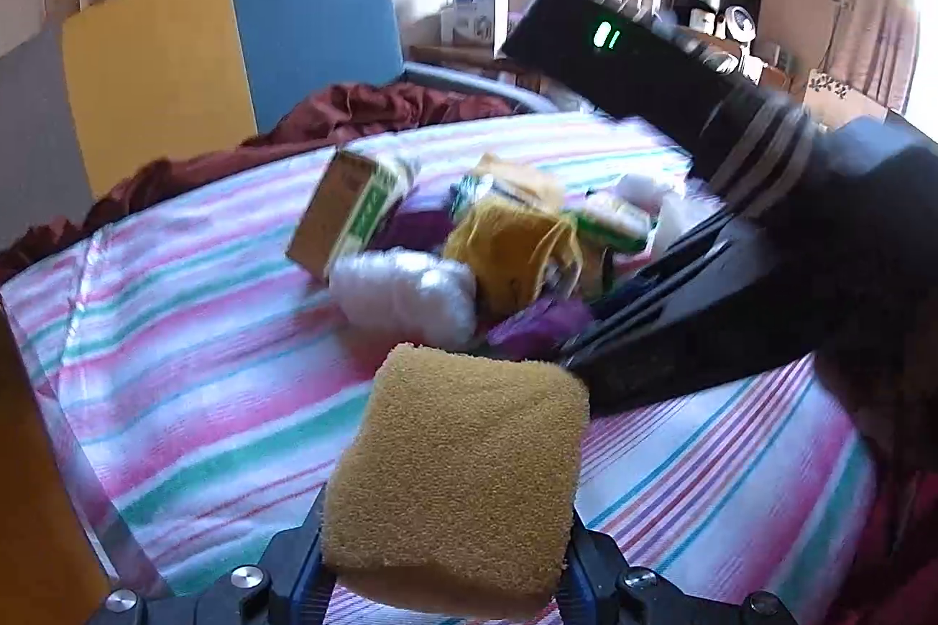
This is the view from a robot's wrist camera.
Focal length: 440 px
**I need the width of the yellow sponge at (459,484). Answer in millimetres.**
around 55 millimetres

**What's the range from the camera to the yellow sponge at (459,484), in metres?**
around 0.096 metres

